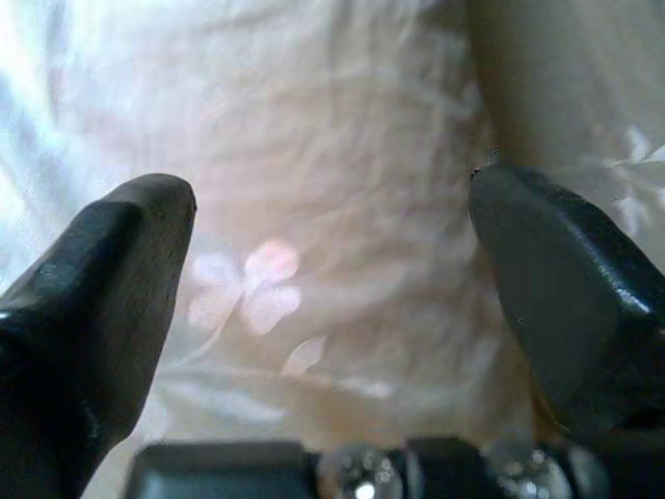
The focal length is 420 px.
| distance from camera to the point at (x=402, y=322) (millimetres) | 164 |
| d(the point at (x=333, y=38), the point at (x=402, y=322)) (millimetres) | 118 |
| the point at (x=174, y=29) observed depth (millimetres) | 178 |
| closer to camera (the point at (x=139, y=318) vs the point at (x=242, y=153)) | point at (x=139, y=318) |
